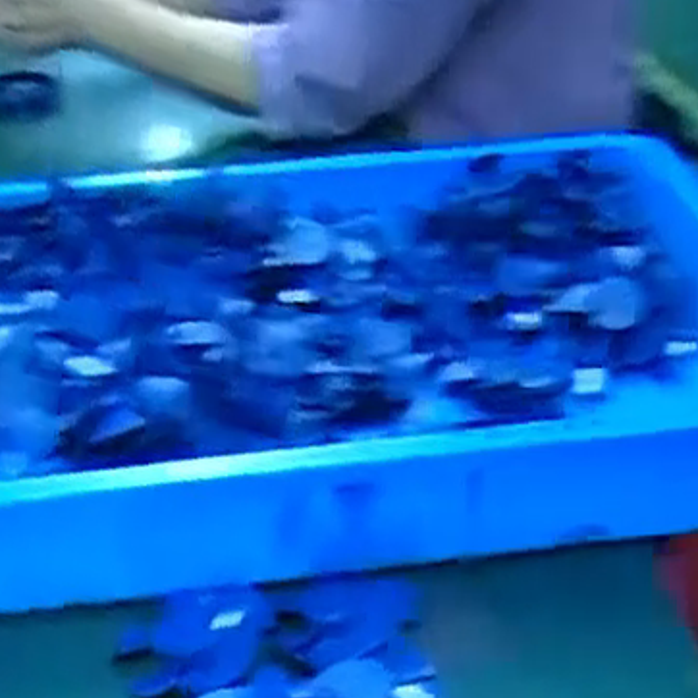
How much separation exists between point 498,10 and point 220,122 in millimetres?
266

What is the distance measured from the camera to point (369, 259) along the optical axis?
2.764 feet

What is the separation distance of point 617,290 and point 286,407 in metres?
0.207

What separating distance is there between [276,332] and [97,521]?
224mm

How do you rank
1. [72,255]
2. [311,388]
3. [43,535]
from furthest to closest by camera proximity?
[72,255], [311,388], [43,535]

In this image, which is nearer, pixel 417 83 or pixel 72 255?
pixel 72 255

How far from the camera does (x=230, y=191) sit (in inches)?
34.79

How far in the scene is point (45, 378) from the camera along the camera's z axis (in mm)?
724

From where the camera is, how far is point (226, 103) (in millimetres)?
1224

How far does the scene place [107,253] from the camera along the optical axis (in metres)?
0.814

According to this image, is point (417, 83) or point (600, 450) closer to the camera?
point (600, 450)

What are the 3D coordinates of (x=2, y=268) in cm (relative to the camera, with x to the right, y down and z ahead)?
(-20.4, -4.6, 79.9)

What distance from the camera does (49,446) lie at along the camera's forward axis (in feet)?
2.266

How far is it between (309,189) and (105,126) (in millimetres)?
489

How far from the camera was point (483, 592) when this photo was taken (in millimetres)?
629

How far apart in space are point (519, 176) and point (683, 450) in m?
0.305

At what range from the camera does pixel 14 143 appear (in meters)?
1.338

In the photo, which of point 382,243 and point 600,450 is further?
point 382,243

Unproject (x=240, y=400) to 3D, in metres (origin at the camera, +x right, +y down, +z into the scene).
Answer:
(-0.059, 0.028, 0.731)

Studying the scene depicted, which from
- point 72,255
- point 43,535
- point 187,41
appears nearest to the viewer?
point 43,535

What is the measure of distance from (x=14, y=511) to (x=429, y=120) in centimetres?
78.3

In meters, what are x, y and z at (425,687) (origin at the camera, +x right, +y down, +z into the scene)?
(0.032, 0.143, 0.555)

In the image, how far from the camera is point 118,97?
50.10 inches
